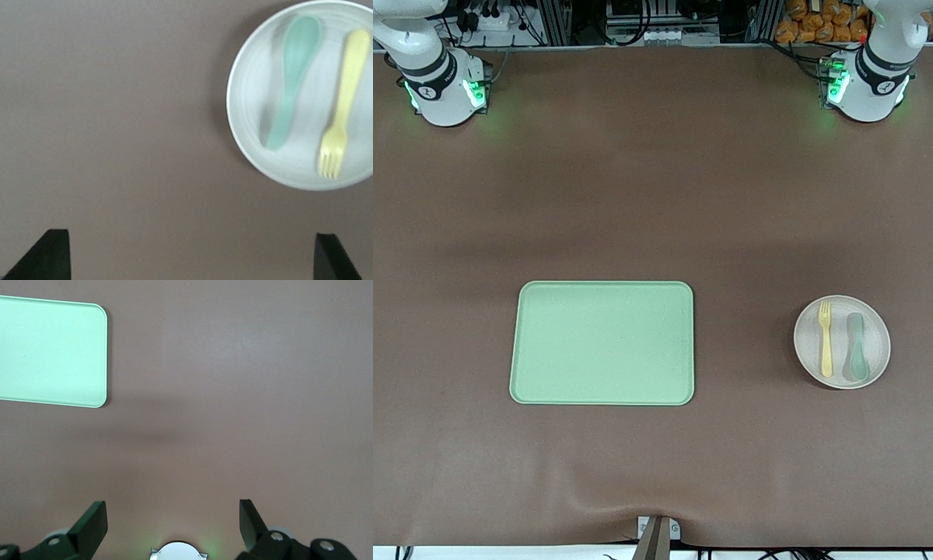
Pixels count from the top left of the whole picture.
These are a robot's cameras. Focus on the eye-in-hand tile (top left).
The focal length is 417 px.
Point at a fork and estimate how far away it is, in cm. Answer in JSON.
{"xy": [344, 101], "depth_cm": 44.0}
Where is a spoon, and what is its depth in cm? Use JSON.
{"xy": [290, 80], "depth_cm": 43.2}
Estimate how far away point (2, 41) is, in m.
0.423
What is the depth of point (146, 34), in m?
0.426
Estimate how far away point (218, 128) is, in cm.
45.4
